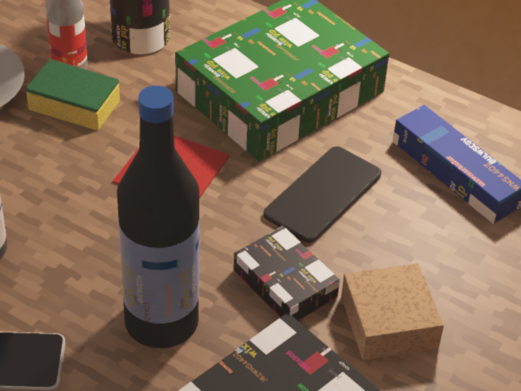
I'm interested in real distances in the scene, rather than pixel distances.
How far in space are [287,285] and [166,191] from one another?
224 millimetres

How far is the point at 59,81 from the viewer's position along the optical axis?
59.73 inches

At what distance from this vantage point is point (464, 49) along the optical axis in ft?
10.227

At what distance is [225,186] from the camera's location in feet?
4.768

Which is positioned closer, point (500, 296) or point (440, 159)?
point (500, 296)

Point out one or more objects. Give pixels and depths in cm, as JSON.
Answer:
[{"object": "box", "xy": [280, 74], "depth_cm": 149.9}, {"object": "phone", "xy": [322, 194], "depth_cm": 143.9}]

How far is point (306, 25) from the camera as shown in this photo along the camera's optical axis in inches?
61.65

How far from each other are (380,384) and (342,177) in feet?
0.931

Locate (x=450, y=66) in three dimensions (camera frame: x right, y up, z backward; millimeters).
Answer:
(454, 308, -3069)

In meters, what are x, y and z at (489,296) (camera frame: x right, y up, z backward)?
(0.242, -0.107, -1.354)

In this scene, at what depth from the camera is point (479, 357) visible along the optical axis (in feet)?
4.255

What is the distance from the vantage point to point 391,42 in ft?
10.250

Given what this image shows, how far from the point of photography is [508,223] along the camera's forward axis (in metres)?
1.430

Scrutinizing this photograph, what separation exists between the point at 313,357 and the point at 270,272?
0.112m

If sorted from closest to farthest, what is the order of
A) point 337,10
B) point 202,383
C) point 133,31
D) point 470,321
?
1. point 202,383
2. point 470,321
3. point 133,31
4. point 337,10

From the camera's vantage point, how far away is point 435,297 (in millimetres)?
1350

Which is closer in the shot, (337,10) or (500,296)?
(500,296)

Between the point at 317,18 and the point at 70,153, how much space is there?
0.348m
